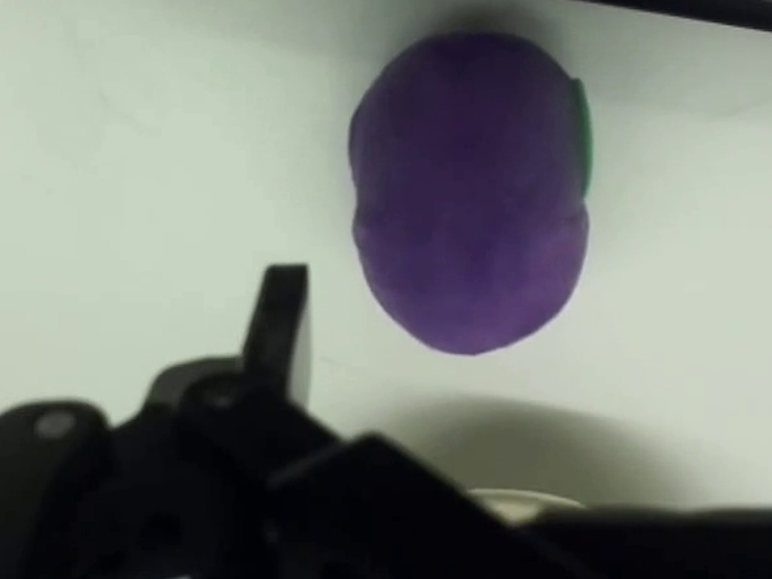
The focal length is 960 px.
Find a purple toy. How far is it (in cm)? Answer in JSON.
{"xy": [466, 132], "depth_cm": 22.2}
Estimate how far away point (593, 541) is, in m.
0.091
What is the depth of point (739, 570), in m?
0.089
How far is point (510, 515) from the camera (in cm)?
30.6
